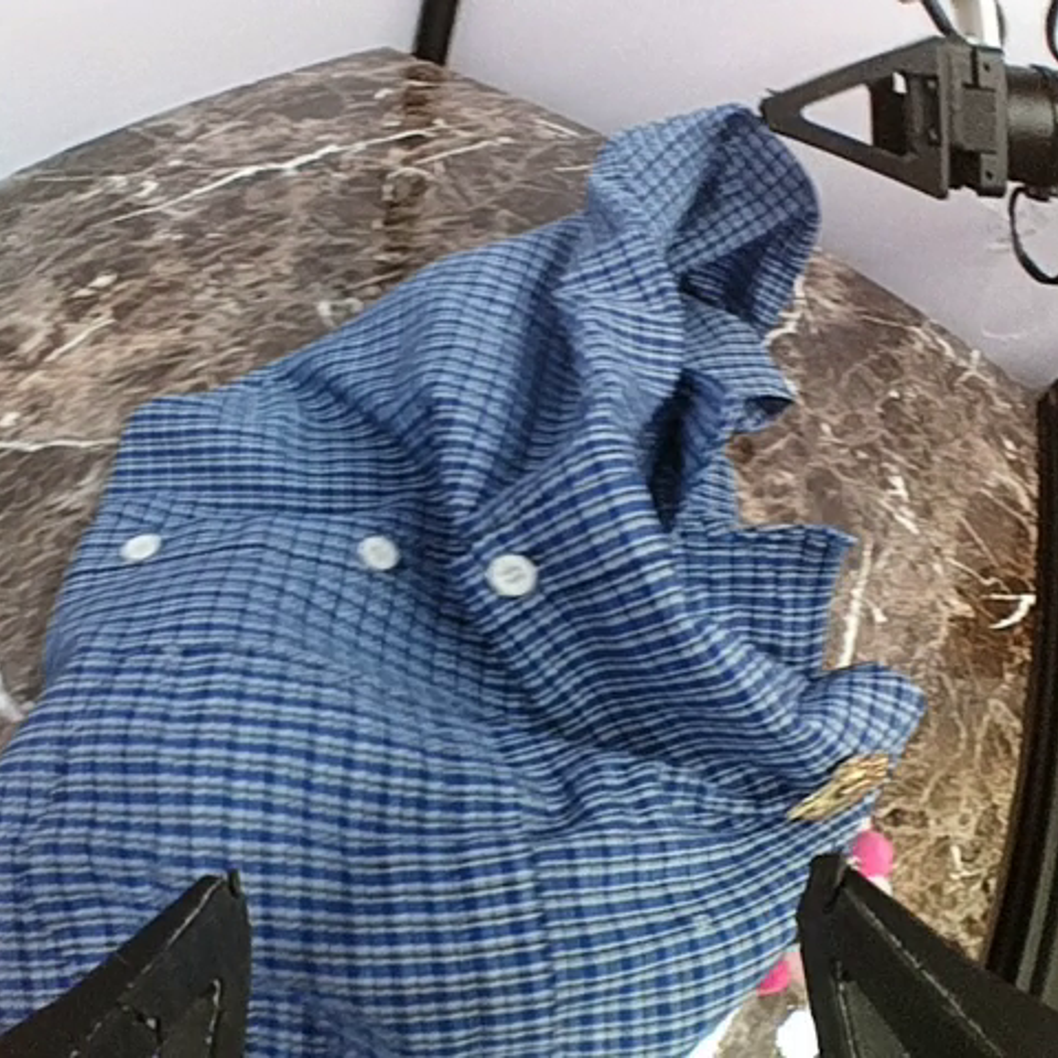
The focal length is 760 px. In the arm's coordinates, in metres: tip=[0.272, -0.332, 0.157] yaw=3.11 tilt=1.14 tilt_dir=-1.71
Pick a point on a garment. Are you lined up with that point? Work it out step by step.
Garment: pixel (497, 787)
Going straight down, the gripper lands at: (409, 1003)
Gap right in the image ≈ 0.013 m
Gap up in the image ≈ 0.049 m
Image right, in the arm's axes = (cos(yaw), sin(yaw)) = (cos(3.11), sin(3.11)) = (-1.000, 0.032)
Image up, in the arm's axes = (-sin(yaw), cos(yaw)) = (-0.032, -1.000)
Move = gap right × image right + gap up × image up = 0.013 × (-1.000, 0.032) + 0.049 × (-0.032, -1.000) = (-0.015, -0.049) m
Target = tip + move = (0.272, -0.332) + (-0.015, -0.049) = (0.257, -0.381) m
Length of the move = √((-0.015)² + (-0.049)²) = 0.051 m
Lined up (within 0.02 m)? 0.051 ≥ 0.02, so no
